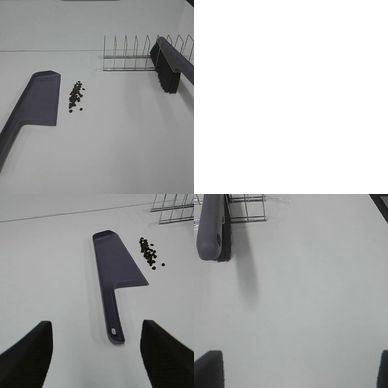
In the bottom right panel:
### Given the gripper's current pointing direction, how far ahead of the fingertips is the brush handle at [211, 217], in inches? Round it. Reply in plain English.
In the gripper's forward direction, the gap from the tips to the brush handle at [211, 217] measures 11 inches.

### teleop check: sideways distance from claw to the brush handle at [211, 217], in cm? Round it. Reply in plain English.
The lateral shift required before the jaws line up with the brush handle at [211, 217] is 11 centimeters left.

